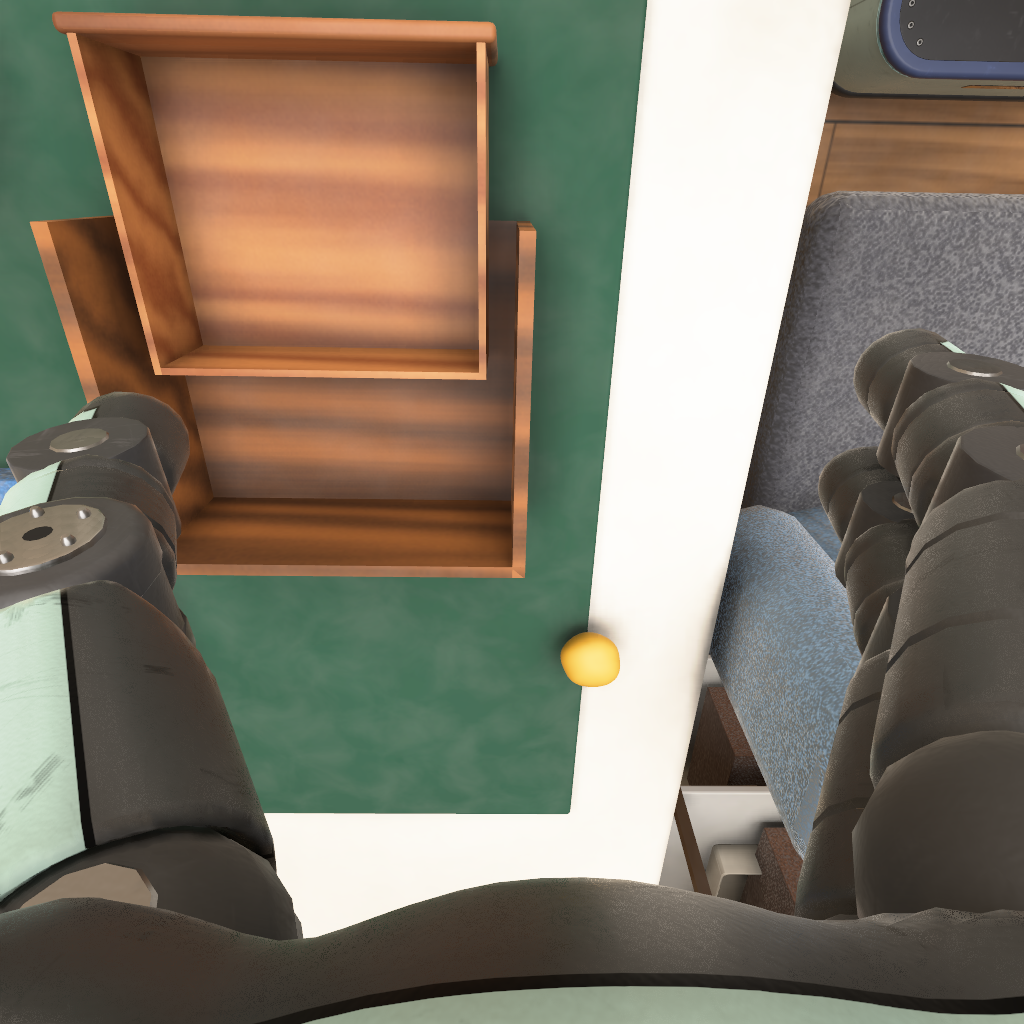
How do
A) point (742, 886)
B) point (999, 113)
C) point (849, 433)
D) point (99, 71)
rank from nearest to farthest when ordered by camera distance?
point (99, 71) < point (849, 433) < point (999, 113) < point (742, 886)

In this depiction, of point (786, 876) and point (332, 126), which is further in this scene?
point (786, 876)

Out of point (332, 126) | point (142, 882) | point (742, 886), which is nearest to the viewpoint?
point (142, 882)

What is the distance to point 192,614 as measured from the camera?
513 mm

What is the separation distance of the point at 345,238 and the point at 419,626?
0.30 m

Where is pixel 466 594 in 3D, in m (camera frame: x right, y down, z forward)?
(-0.038, 0.068, 0.506)

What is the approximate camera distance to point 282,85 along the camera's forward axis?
33.5 cm

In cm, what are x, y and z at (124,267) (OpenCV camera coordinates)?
(-22.1, -14.0, 35.0)

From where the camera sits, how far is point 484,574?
387 mm

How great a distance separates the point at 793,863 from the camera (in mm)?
1074

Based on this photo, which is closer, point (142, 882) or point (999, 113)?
point (142, 882)

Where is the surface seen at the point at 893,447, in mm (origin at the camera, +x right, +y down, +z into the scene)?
(73, -12, 118)

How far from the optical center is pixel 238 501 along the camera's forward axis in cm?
45.6

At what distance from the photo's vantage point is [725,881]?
1241 millimetres

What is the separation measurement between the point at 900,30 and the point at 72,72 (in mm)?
886

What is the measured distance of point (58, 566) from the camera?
82 millimetres

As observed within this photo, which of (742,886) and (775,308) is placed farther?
(742,886)

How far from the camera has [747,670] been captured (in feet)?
1.67

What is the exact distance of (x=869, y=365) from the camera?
14.0 centimetres

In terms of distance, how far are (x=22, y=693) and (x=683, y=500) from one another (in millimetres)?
452

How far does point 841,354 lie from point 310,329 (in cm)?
52.0

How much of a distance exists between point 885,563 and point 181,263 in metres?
0.41

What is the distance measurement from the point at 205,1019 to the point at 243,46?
1.263ft
